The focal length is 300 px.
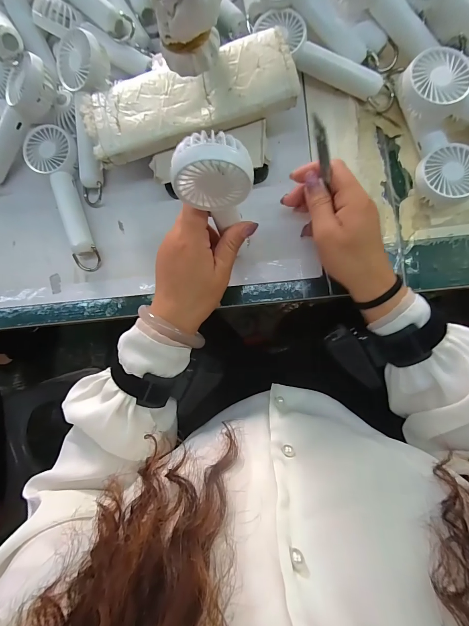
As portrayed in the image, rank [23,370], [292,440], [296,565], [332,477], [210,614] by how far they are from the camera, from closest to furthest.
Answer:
[210,614] → [296,565] → [332,477] → [292,440] → [23,370]

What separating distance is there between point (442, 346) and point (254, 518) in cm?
20.9

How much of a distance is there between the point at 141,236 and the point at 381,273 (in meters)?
0.261

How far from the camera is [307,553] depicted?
173mm

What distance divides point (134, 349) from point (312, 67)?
0.347 m

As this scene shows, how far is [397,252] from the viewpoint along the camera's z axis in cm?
31.7

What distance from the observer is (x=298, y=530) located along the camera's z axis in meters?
0.183

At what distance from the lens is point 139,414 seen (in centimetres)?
28.2

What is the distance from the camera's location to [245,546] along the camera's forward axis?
0.180 m

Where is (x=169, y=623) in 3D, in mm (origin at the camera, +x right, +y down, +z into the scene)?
(-26, 124, 121)

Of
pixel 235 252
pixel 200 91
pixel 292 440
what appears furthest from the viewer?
pixel 200 91

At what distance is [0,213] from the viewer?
0.377 m

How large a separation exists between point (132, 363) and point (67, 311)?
0.140 meters

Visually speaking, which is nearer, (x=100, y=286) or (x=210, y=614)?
(x=210, y=614)

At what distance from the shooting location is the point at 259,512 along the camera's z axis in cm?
19.8

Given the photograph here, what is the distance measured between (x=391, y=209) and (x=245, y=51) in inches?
8.46

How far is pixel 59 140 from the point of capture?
34.1cm

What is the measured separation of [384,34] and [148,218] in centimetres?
31.6

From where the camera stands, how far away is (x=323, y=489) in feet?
0.662

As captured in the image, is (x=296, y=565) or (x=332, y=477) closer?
(x=296, y=565)

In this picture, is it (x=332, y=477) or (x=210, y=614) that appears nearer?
(x=210, y=614)

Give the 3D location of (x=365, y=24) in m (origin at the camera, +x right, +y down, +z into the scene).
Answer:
(0.135, -0.298, 0.314)

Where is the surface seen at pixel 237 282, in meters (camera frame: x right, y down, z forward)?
(0.004, -0.033, 0.333)
